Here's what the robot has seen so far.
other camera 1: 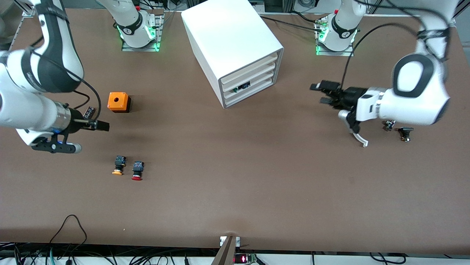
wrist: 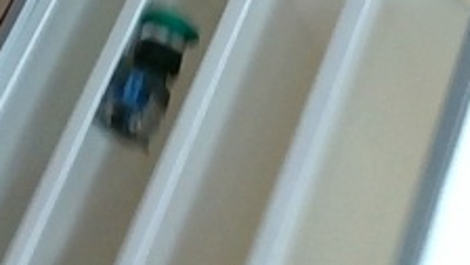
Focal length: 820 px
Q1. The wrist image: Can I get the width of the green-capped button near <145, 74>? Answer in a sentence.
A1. Measured across, the green-capped button near <145, 74> comes to 3.4 cm.

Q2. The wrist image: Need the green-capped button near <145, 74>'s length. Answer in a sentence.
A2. In the real world, the longest dimension of the green-capped button near <145, 74> is about 7.9 cm.

